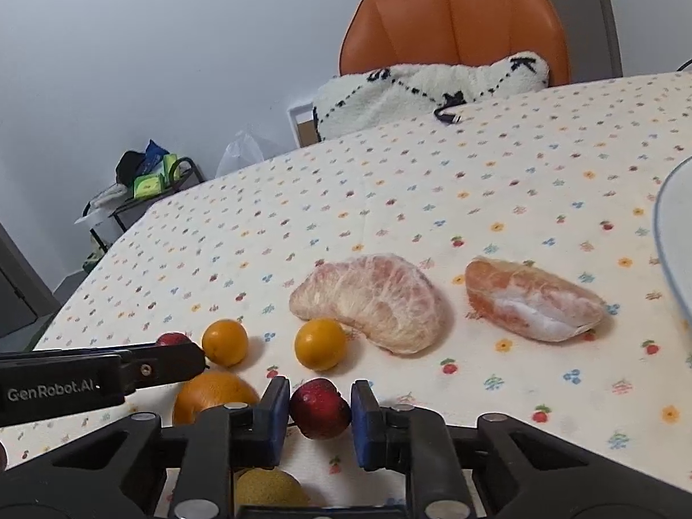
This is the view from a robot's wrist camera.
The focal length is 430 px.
Operator: If a robot told to pick up whichever of the large orange at x=210, y=389 or the shinier red fruit at x=318, y=409 is on the left grabbed the wrong one, which did it grab?
Robot: The shinier red fruit
Operator: If someone pokes the right side of the large orange at x=210, y=389 from the camera's perspective, does it slide farther or closer with respect to the shinier red fruit at x=318, y=409?
Robot: Farther
